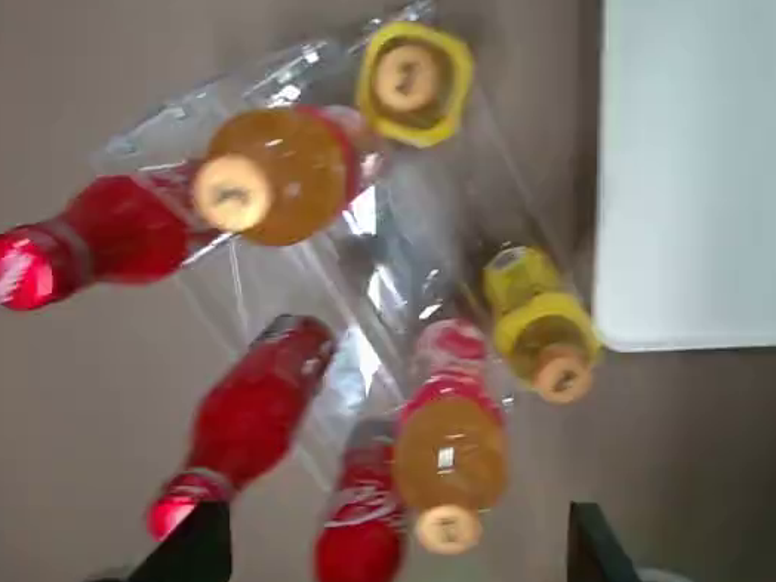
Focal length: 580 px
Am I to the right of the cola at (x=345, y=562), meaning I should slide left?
Yes
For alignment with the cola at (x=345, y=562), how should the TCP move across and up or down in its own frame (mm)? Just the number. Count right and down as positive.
-40, 91
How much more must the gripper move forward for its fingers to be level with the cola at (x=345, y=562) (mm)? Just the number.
133
